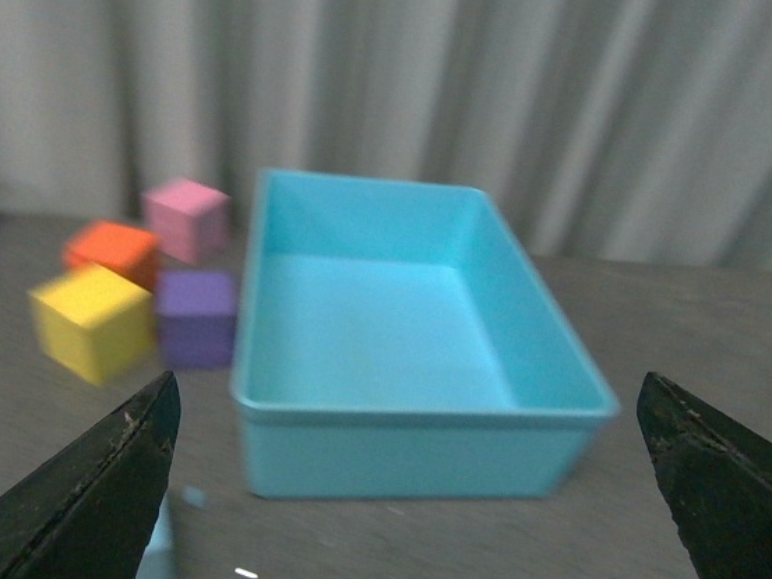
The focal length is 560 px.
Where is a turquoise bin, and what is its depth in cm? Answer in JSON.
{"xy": [412, 363], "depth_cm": 50.7}
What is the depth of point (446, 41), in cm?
59.7
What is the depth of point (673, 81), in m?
0.65
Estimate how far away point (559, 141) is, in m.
0.70
